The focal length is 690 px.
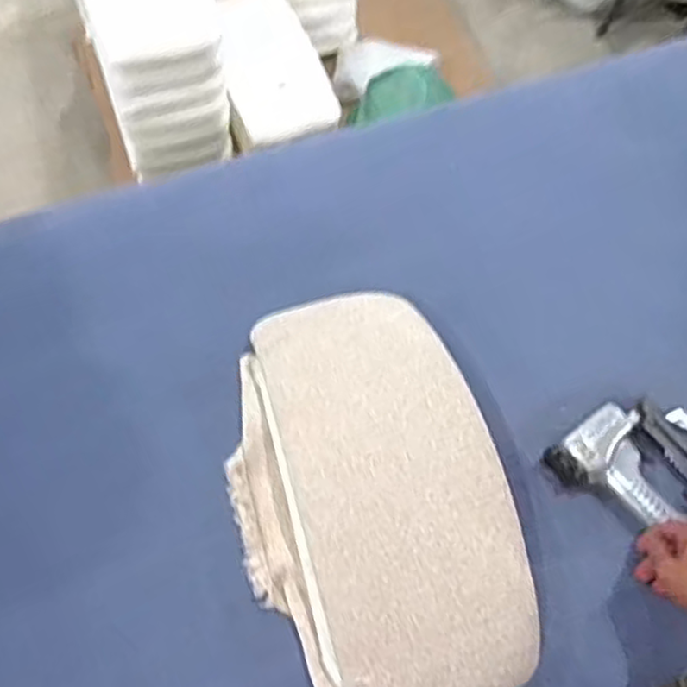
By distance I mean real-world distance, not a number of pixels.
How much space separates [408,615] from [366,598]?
0.136 ft

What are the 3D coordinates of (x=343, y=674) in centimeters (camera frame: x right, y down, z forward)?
(0.0, 30.2, 60.0)

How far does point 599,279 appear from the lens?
0.867 metres

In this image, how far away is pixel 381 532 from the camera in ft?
2.107

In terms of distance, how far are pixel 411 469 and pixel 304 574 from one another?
0.149 meters

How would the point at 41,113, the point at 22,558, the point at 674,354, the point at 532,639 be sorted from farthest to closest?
the point at 41,113, the point at 674,354, the point at 22,558, the point at 532,639

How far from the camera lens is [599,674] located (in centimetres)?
65.0

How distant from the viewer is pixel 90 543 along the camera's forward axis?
69.4 cm

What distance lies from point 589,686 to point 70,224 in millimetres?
810

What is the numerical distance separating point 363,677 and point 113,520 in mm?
304

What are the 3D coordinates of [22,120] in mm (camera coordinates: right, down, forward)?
(-956, -651, 2073)

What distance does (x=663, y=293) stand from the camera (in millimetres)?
853

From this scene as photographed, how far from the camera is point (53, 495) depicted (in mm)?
714

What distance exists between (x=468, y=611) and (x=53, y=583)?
420 millimetres

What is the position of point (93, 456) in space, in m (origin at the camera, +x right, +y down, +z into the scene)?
(-0.271, 0.125, 0.727)

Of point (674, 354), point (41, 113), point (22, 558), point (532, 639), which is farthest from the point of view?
point (41, 113)

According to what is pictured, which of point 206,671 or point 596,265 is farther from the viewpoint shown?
point 596,265

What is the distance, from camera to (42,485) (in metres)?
0.720

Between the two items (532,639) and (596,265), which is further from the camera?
(596,265)

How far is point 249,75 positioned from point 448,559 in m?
1.225

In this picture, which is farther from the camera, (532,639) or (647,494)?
(647,494)

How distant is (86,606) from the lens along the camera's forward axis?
67.2 cm

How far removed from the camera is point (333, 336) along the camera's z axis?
0.756 metres
